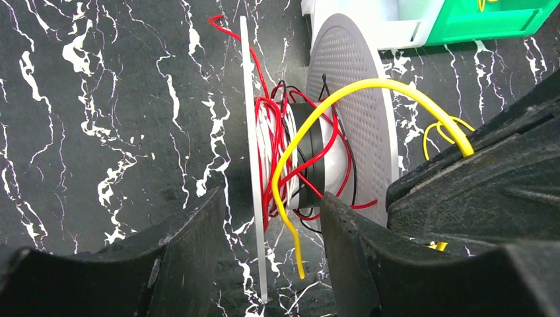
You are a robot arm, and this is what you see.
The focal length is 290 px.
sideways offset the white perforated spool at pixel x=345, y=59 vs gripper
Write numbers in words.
Right two inches
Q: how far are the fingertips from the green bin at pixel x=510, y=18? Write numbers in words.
Thirteen inches
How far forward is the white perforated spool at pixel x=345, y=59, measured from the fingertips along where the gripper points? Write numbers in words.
Three inches
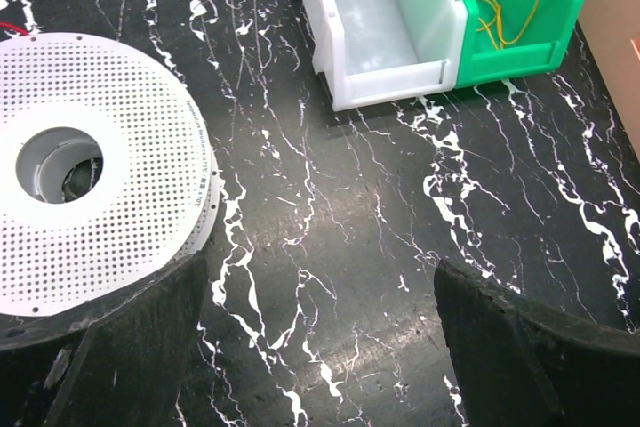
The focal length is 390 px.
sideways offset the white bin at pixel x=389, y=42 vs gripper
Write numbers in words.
Right three inches
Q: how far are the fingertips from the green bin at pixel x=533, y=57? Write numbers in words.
Fourteen inches
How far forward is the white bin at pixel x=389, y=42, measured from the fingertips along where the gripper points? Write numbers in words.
Twelve inches
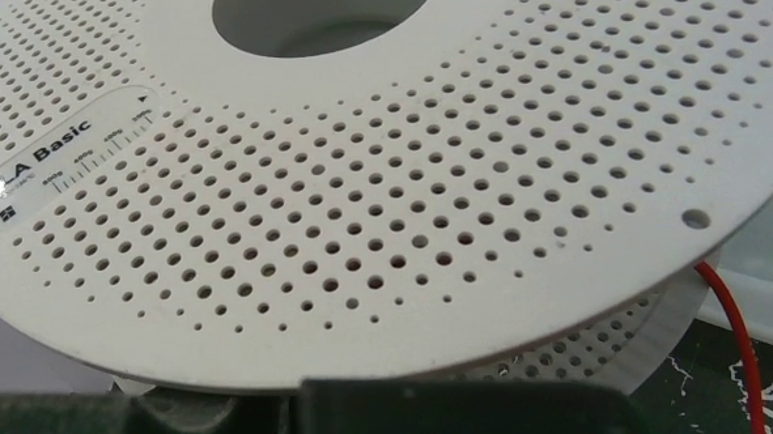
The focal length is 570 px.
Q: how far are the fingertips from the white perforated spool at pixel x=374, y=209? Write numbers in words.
Three inches
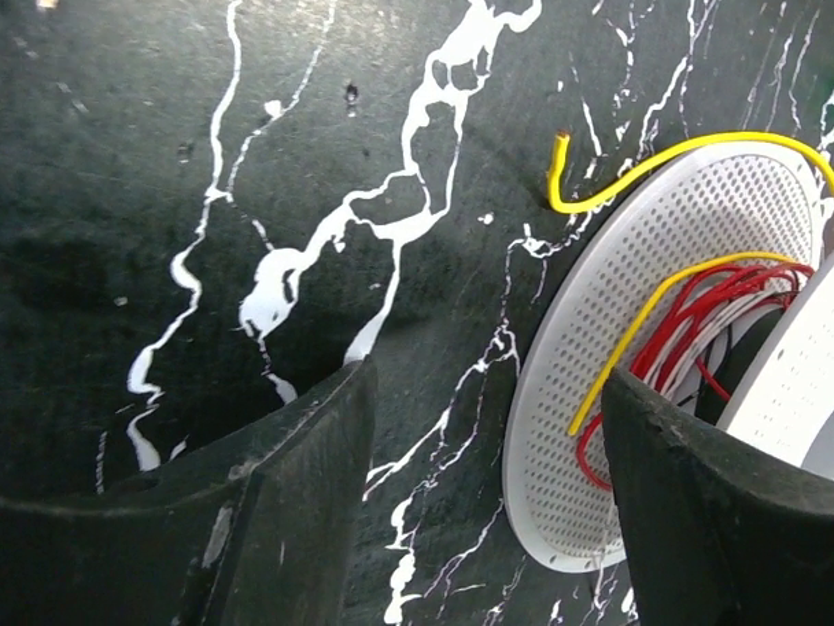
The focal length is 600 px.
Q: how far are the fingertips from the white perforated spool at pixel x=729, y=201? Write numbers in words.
Five inches
